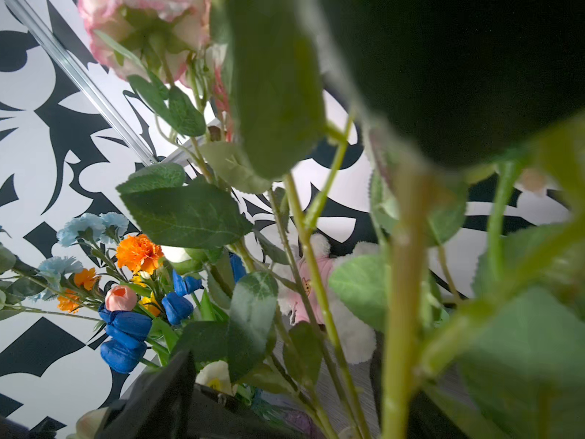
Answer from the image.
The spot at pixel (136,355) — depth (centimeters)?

27.0 cm

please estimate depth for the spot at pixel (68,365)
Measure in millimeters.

725 mm

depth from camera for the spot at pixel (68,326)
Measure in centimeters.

71.6 cm

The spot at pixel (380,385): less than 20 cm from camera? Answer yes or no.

yes

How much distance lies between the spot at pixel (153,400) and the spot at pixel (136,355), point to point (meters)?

0.259 m

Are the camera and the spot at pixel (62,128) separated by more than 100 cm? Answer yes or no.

no

